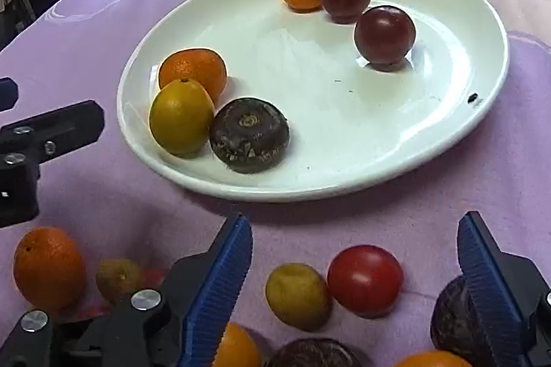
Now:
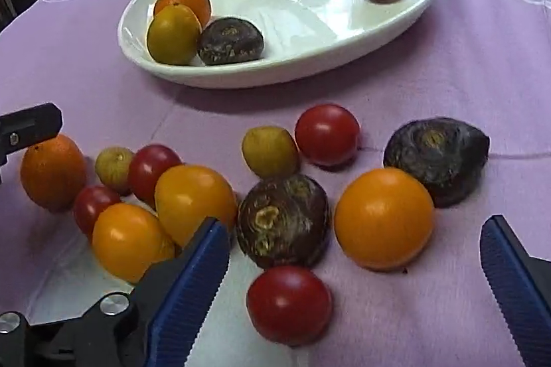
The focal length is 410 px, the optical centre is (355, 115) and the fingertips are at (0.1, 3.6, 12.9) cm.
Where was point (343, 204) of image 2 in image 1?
out of view
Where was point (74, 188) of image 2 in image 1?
[74, 296]
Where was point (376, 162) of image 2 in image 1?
[421, 316]
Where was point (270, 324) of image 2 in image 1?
out of view
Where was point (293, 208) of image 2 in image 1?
out of view
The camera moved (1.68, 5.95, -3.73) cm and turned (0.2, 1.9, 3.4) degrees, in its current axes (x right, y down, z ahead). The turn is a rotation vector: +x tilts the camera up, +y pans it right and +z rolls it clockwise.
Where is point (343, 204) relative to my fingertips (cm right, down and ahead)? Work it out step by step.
Same point in image 1: out of view, so can't triangulate
Depth ≈ 15.2 cm
Right of the camera = (x − centre x) × depth / focal length = (343 − 355) × 15.2 / 410 = -0.4 cm
Down from the camera = (y − centre y) × depth / focal length = (204 − 115) × 15.2 / 410 = 3.3 cm
Offset = (right, down, depth) − fingertips = (-0.4, 3.3, 15.2) − (0.1, 3.6, 12.9) = (-0.5, -0.3, 2.3) cm
Between the fingers? no
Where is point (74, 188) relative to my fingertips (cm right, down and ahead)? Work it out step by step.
Same point in image 1: (74, 296)
Lens distortion: too large to triangulate
Depth ≈ 19.4 cm
Right of the camera ≈ -16.3 cm
Down from the camera ≈ 4.2 cm
Offset = (right, down, depth) − fingertips = (-16.3, 4.2, 19.4) − (0.1, 3.6, 12.9) = (-16.4, 0.6, 6.5) cm
Between the fingers? no
